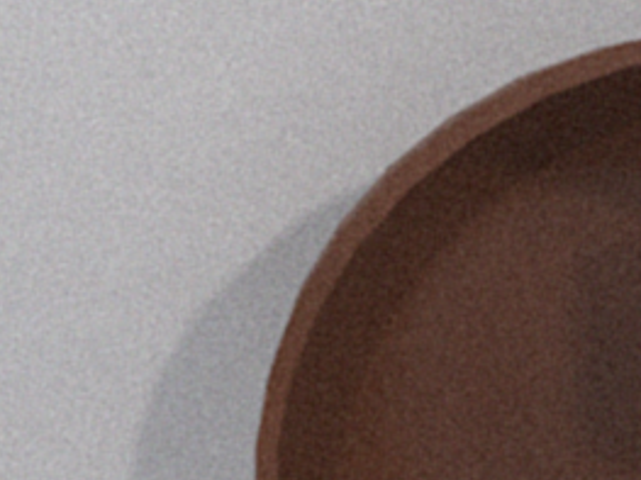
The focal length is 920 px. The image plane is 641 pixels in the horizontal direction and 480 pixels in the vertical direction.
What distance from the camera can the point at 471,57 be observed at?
0.161 metres

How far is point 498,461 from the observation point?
6.94 inches

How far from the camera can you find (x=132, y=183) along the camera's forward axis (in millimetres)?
163

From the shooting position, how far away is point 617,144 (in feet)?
0.509

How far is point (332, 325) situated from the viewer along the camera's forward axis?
0.484 feet

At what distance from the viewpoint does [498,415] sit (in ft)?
0.572

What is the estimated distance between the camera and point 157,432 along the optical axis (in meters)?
0.176

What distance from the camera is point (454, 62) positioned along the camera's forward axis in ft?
0.530

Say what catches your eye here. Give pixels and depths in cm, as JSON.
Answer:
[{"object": "bowl", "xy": [593, 374], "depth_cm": 17.3}]
